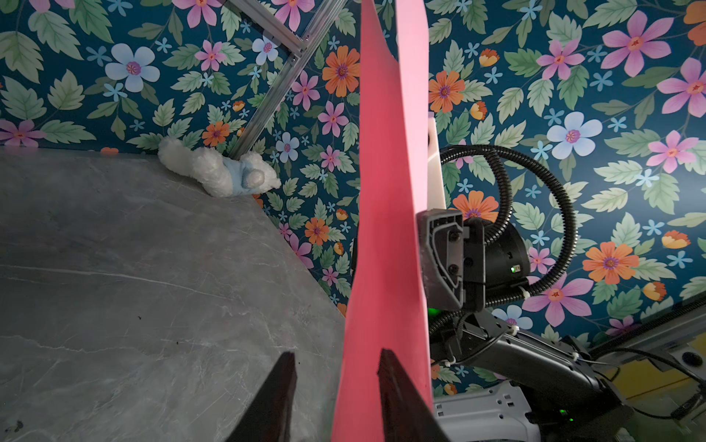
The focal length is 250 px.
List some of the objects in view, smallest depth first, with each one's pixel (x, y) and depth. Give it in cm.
white plush toy: [220, 175]; 58.0 cm
metal frame: [325, 17]; 63.4 cm

